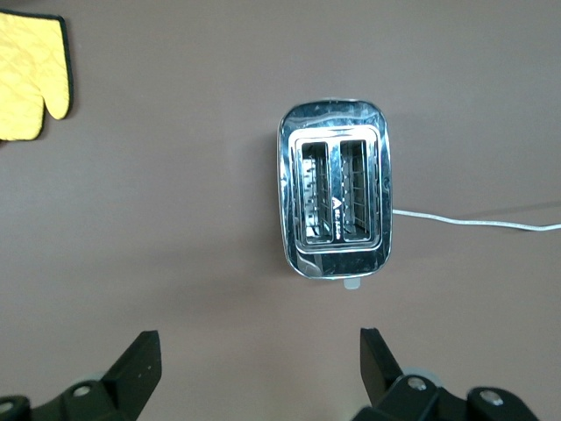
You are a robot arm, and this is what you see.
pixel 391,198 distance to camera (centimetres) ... 46.9
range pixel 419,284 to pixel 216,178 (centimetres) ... 44.5
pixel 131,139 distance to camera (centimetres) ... 64.4
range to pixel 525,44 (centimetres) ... 61.5
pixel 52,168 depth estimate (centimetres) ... 65.1
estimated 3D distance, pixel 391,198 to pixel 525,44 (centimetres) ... 43.7
